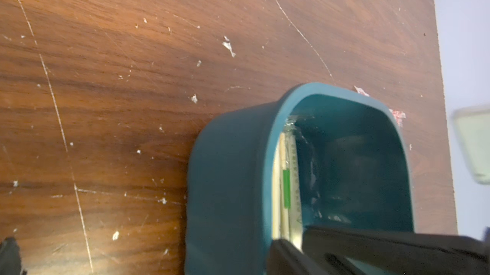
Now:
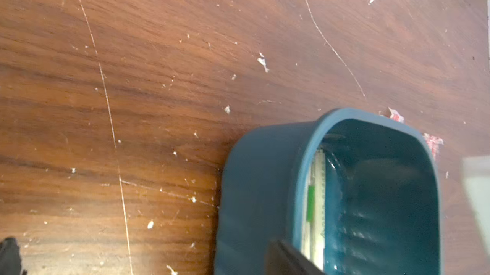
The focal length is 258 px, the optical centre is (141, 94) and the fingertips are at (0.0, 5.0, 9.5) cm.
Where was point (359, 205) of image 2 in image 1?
[333, 187]
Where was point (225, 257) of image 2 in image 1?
[194, 260]
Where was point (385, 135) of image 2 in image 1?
[352, 110]
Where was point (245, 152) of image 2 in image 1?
[208, 140]
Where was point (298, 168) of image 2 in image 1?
[264, 151]
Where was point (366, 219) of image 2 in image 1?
[340, 201]
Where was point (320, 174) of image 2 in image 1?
[291, 157]
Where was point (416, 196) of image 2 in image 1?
[386, 171]
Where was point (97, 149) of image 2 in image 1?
[44, 156]
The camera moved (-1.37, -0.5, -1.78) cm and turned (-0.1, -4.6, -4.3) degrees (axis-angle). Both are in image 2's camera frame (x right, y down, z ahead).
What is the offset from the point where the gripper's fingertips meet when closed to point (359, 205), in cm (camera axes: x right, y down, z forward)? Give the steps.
Same point in image 1: (333, 187)
Lens distortion: small
Corrected for the turn = (333, 187) rotated by (0.1, 4.6, 4.3) degrees = (359, 208)
Parallax in y = 208 − 205 = 3 px, too small to triangulate
Depth ≈ 21.2 cm
Right of the camera ≈ 18.0 cm
Down from the camera ≈ 8.5 cm
From the fingertips = (right, down, depth) − fingertips = (18.0, 8.5, 21.2) − (0.0, 5.0, 9.5) = (18.0, 3.5, 11.7) cm
Would the fingertips close on that exact spot? no
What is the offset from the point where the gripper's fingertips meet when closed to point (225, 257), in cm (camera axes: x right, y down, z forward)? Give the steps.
Same point in image 1: (194, 260)
Lens distortion: small, but non-square pixels can throw off triangulation
Depth ≈ 15.8 cm
Right of the camera ≈ 5.2 cm
Down from the camera ≈ 9.3 cm
From the fingertips = (right, down, depth) − fingertips = (5.2, 9.3, 15.8) − (0.0, 5.0, 9.5) = (5.2, 4.3, 6.3) cm
Would the fingertips close on that exact spot? no
